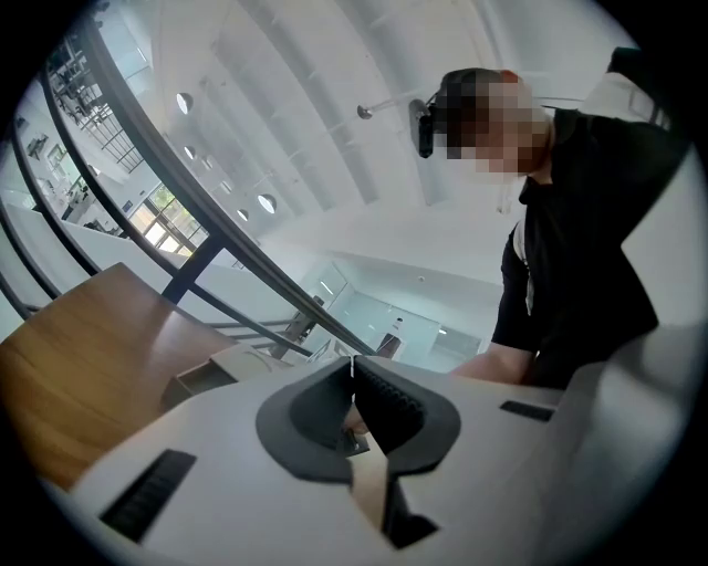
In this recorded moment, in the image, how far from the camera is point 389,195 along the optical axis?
10.570ft

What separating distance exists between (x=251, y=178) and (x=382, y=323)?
6046mm

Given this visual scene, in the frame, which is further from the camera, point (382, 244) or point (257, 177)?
point (257, 177)

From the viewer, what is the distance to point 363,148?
103.45 inches

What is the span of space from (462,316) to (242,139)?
23.716 ft

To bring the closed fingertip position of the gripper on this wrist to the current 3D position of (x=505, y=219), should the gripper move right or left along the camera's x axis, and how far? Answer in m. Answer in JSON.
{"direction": "right", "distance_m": 2.126}

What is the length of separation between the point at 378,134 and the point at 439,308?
3639 mm

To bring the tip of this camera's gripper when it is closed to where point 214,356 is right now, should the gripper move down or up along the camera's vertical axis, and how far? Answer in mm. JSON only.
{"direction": "down", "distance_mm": 89}

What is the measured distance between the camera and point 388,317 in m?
3.989

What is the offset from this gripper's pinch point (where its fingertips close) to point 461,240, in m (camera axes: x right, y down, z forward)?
(1.436, -0.575, 1.849)

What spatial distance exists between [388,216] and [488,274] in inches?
81.47

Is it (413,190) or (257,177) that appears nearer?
(413,190)

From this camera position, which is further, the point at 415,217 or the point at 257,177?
the point at 257,177

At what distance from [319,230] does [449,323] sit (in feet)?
12.180

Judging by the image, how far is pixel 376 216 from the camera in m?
3.244

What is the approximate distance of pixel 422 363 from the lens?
3066mm

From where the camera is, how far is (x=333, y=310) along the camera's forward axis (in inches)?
173.32

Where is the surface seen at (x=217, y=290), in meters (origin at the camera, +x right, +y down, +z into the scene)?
(-1.660, 0.129, 1.725)

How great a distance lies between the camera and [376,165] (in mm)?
2797

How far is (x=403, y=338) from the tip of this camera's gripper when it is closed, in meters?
3.842

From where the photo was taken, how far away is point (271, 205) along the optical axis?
3.316 metres

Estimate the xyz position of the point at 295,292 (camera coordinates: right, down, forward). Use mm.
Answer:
(-237, 53, 675)

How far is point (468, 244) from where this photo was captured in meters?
1.876

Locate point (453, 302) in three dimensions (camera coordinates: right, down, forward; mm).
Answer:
(2235, 506, 3392)

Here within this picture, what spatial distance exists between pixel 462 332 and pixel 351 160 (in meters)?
4.137

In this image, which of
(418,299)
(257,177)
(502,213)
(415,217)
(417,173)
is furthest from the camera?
(257,177)

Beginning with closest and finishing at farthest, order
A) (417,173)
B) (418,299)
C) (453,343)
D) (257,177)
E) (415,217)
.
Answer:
(417,173) < (415,217) < (453,343) < (418,299) < (257,177)
